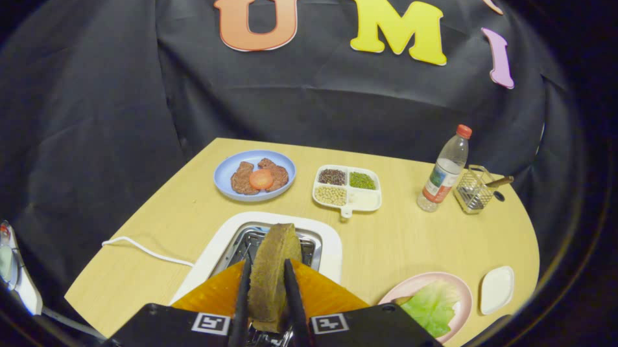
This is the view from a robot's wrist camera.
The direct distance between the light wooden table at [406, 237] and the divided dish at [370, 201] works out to 12.8 cm.
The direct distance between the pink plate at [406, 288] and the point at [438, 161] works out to 29.5 cm.
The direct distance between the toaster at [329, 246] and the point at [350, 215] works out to 23.9 cm.
